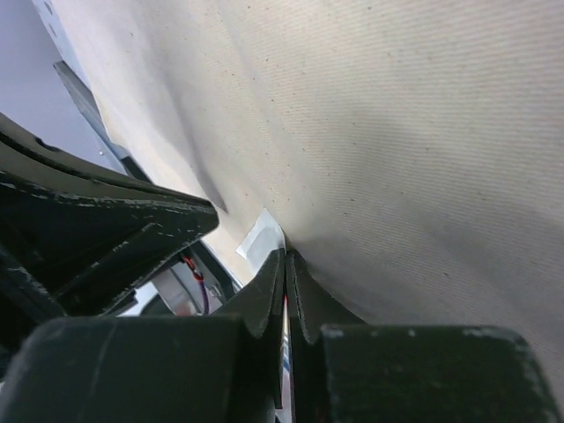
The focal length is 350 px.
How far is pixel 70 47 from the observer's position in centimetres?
30.9

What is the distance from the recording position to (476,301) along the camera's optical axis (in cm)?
7.4

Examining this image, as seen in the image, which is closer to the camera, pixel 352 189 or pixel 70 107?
pixel 352 189

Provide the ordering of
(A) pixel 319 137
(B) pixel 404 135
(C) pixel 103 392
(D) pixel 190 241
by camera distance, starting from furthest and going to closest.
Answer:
(D) pixel 190 241
(A) pixel 319 137
(B) pixel 404 135
(C) pixel 103 392

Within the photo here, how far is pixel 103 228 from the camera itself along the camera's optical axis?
0.141 metres

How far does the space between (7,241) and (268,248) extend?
93 mm

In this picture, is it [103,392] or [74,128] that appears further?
[74,128]

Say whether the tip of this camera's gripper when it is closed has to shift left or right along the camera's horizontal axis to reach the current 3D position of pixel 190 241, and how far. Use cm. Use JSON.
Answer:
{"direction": "left", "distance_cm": 4.9}

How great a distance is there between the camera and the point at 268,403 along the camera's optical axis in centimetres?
6.7

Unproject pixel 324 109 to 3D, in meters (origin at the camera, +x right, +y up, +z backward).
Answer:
(0.008, 0.025, -0.079)

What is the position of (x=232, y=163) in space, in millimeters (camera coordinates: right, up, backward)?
(-24, 22, -145)

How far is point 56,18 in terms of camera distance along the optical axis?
0.289 m

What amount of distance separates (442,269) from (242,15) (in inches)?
3.02

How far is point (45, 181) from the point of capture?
0.113 meters

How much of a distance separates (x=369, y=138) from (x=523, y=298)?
0.139 ft

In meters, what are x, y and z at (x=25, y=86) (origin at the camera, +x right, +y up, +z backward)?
(-0.338, 0.167, -0.438)

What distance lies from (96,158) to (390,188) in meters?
0.602

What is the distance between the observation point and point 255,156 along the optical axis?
4.86 inches

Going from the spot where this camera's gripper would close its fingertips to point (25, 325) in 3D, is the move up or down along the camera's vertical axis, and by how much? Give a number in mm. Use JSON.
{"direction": "down", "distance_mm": 23}

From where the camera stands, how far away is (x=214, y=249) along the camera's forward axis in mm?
276

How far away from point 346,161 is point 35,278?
0.387ft

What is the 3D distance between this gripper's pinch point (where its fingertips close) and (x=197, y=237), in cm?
5.6

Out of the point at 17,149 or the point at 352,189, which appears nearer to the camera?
the point at 352,189

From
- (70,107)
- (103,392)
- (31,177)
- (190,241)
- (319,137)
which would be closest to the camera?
(103,392)

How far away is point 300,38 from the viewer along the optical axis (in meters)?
0.073

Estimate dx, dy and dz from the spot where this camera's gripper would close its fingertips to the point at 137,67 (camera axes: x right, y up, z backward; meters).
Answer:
(-0.077, 0.096, -0.030)

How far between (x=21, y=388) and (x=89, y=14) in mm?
235
